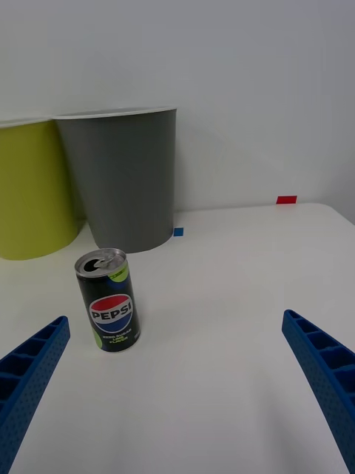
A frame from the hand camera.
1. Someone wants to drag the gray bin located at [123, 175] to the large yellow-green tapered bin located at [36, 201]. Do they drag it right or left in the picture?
left
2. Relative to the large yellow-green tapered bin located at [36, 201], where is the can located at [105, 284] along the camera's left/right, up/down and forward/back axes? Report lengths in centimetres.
16.8 centimetres right, 10.5 centimetres down and 21.4 centimetres back
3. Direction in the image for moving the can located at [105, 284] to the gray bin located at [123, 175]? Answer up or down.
up
